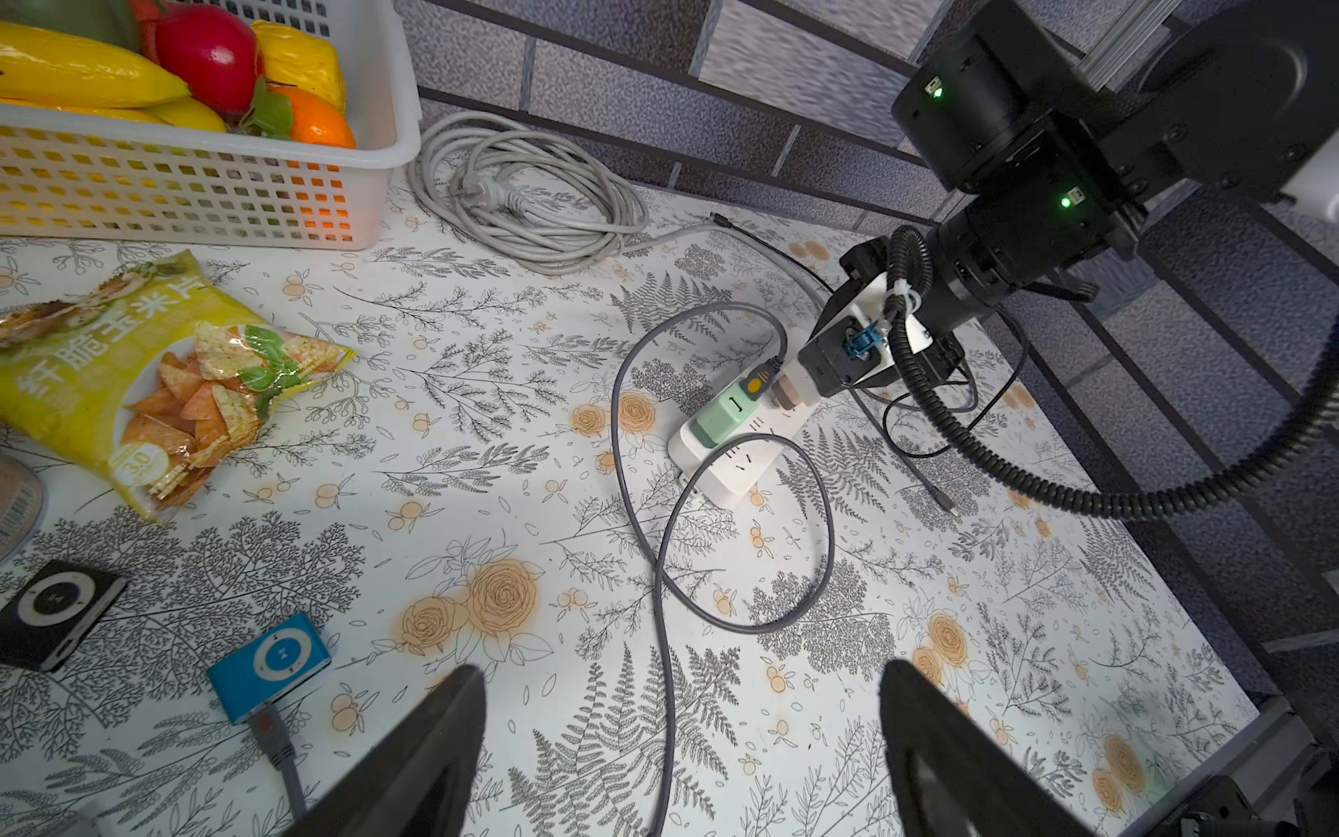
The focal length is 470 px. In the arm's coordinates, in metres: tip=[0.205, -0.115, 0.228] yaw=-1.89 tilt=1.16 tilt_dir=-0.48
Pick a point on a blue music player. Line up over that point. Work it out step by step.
Blue music player: pixel (270, 664)
Going straight down, the gripper lands at: (533, 760)
Error right in the image ≈ -0.133 m
Error up in the image ≈ 0.032 m
Image right, in the arm's axes = (cos(yaw), sin(yaw)) = (cos(-1.89), sin(-1.89)) = (-0.314, -0.949)
Image up, in the arm's axes = (-sin(yaw), cos(yaw)) = (0.949, -0.314)
Move = error right * image right + error up * image up = -0.133 * (-0.314, -0.949) + 0.032 * (0.949, -0.314) = (0.072, 0.116) m
New position = tip + move = (0.205, -0.115) + (0.072, 0.116) = (0.277, 0.001) m
Distance to move = sqrt(0.072^2 + 0.116^2) = 0.137 m
Already lined up (within 0.02 m)? 0.137 >= 0.02, so no
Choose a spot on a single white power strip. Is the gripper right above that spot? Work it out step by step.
Single white power strip: pixel (733, 471)
Going straight down, the gripper lands at: (533, 760)
Error right in the image ≈ 0.120 m
Error up in the image ≈ 0.180 m
Image right, in the arm's axes = (cos(yaw), sin(yaw)) = (cos(-1.89), sin(-1.89)) = (-0.314, -0.949)
Image up, in the arm's axes = (-sin(yaw), cos(yaw)) = (0.949, -0.314)
Move = error right * image right + error up * image up = 0.120 * (-0.314, -0.949) + 0.180 * (0.949, -0.314) = (0.133, -0.170) m
New position = tip + move = (0.205, -0.115) + (0.133, -0.170) = (0.338, -0.285) m
Distance to move = sqrt(0.133^2 + (-0.170)^2) = 0.216 m
Lined up (within 0.02 m)? 0.216 >= 0.02, so no
